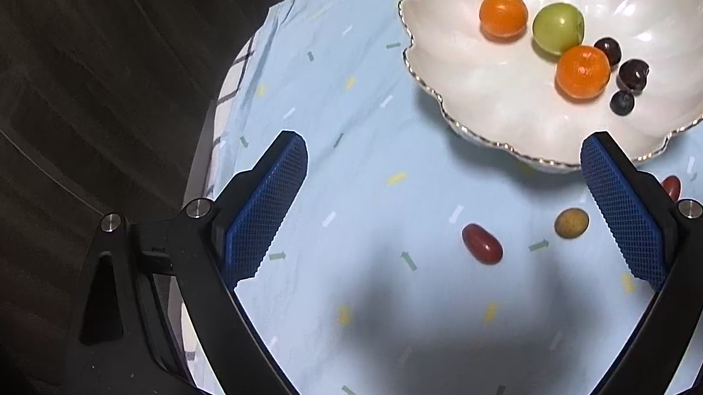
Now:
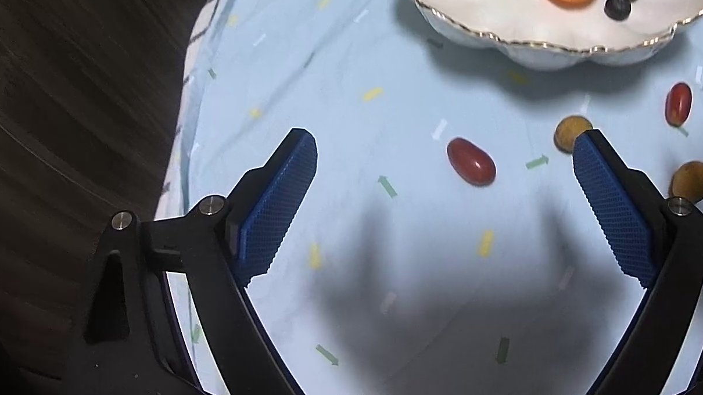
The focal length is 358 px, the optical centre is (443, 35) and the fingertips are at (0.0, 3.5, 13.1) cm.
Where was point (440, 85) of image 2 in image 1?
[457, 173]
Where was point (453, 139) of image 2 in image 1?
[467, 225]
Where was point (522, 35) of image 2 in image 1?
[533, 141]
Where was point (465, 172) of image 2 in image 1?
[476, 253]
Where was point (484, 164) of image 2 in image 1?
[493, 247]
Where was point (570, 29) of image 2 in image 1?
[577, 126]
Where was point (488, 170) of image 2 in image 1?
[496, 252]
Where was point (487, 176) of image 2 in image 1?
[495, 257]
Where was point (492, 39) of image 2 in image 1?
[507, 148]
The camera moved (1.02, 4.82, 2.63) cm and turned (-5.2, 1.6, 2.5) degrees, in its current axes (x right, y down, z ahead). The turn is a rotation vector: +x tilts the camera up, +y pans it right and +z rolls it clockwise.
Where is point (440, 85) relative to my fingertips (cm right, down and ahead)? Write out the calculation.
Same point in image 1: (457, 173)
Lens distortion: too large to triangulate
Depth by eye ≈ 24.5 cm
Right of the camera = (x - centre x) * depth / focal length = (440 - 443) * 24.5 / 358 = -0.2 cm
Down from the camera = (y - centre y) * depth / focal length = (85 - 35) * 24.5 / 358 = 3.4 cm
From the fingertips = (right, down, depth) - fingertips = (-0.2, 3.4, 24.5) - (0.0, 3.5, 13.1) = (-0.2, -0.1, 11.4) cm
Between the fingers? no
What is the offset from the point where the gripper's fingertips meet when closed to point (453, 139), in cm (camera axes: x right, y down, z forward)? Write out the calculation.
Same point in image 1: (467, 225)
Lens distortion: too large to triangulate
Depth by eye ≈ 20.8 cm
Right of the camera ≈ 0.6 cm
Down from the camera ≈ 6.2 cm
From the fingertips = (right, down, depth) - fingertips = (0.6, 6.2, 20.8) - (0.0, 3.5, 13.1) = (0.6, 2.7, 7.7) cm
Between the fingers? no
